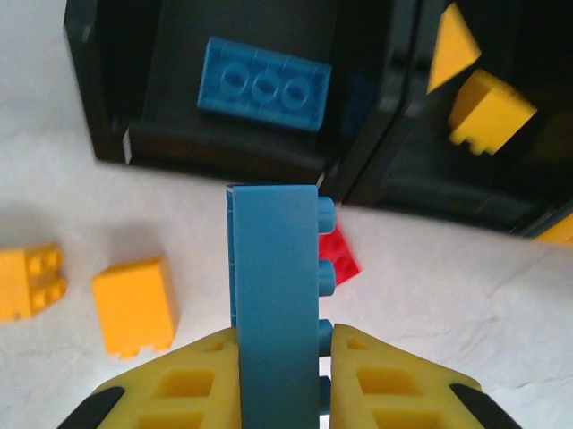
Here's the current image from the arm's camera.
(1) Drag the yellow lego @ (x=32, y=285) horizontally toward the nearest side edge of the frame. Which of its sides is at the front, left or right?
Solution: left
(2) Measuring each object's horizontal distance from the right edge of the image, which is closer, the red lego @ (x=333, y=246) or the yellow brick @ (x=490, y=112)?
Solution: the yellow brick
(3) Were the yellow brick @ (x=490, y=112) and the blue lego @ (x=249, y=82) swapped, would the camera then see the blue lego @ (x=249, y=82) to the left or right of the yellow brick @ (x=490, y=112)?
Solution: right
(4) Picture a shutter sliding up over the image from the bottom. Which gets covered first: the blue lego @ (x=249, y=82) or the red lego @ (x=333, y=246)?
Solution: the red lego
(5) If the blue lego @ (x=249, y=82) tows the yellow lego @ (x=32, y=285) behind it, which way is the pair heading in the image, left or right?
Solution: right
